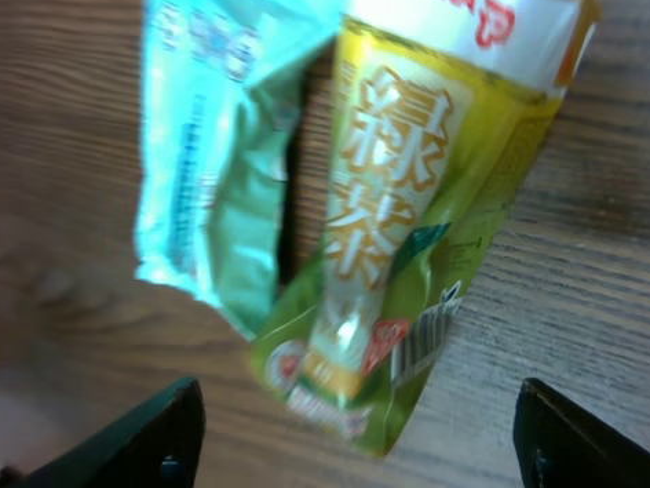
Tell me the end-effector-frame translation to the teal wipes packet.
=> left: 1 inch, up: 3 inches and forward: 3 inches
